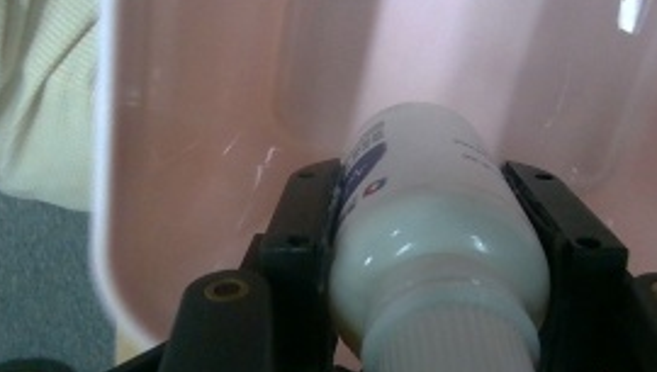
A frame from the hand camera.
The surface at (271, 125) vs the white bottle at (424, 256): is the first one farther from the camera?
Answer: yes
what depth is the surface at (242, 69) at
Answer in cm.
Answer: 20.2cm
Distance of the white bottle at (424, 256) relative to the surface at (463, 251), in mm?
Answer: 5mm
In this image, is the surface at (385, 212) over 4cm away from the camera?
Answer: yes
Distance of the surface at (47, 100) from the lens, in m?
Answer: 0.261m
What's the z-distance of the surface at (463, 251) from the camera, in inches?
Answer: 2.8in
